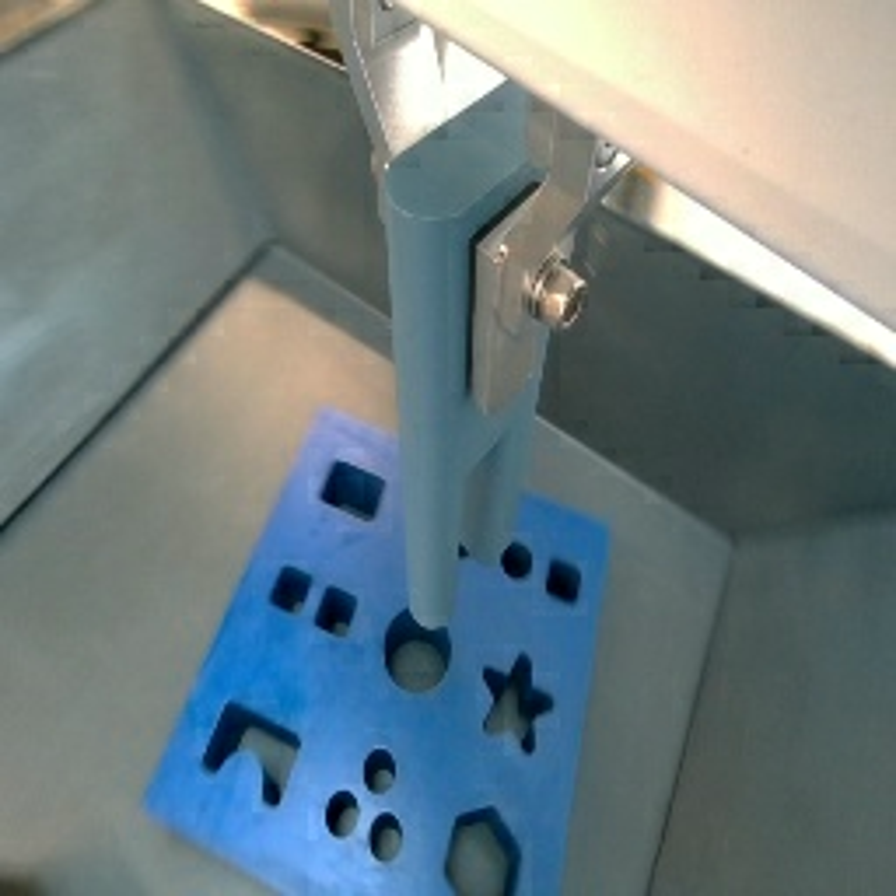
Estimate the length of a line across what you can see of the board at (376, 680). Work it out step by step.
True size: about 22.7 cm
Edges: (224, 618), (574, 761)
Size in pixels = sqrt((574 - 224)^2 + (761 - 618)^2) = 378 px
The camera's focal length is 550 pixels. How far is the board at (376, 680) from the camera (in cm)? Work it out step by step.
Distance from the camera = focal length * true size / size in pixels = 550 * 22.7 / 378 = 33.0 cm
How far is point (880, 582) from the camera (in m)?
0.35
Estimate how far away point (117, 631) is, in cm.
39.4
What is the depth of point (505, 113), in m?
0.13
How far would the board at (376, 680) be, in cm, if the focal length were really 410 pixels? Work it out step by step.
Distance from the camera = focal length * true size / size in pixels = 410 * 22.7 / 378 = 24.6 cm
